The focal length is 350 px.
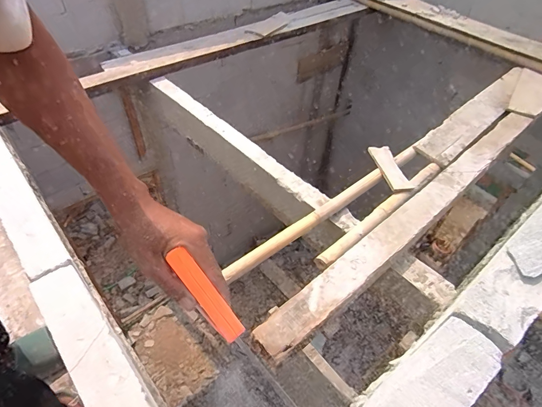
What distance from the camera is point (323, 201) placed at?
147.7 cm

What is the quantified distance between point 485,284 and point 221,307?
0.353 metres

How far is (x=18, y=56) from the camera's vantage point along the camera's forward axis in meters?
0.346

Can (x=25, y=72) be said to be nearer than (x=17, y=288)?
Yes

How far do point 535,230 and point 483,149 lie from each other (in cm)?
126.9

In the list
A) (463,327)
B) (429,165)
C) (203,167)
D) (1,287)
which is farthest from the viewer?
(203,167)

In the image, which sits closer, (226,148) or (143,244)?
(143,244)

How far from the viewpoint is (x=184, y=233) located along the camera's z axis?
1.201ft

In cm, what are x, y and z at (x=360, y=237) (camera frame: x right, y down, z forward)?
(32.4, 12.2, 125.5)

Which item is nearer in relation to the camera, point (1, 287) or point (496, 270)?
point (496, 270)

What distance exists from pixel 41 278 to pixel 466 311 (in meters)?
0.694

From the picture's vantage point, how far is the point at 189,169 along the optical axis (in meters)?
2.254

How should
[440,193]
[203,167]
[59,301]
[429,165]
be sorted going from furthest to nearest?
[203,167]
[429,165]
[440,193]
[59,301]

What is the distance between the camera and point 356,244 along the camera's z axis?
1.219 m

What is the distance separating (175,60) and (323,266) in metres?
1.590

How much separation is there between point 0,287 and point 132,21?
6.231 ft

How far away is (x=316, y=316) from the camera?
1.013m

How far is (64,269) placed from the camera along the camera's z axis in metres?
0.652

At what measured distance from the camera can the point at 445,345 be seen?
435 mm

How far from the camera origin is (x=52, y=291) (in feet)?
2.052

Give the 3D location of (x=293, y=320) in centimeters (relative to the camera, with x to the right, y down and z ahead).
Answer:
(6.4, 33.3, 99.9)

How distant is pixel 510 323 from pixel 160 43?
8.724ft

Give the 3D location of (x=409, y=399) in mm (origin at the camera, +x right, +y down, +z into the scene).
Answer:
(163, 230, 410)
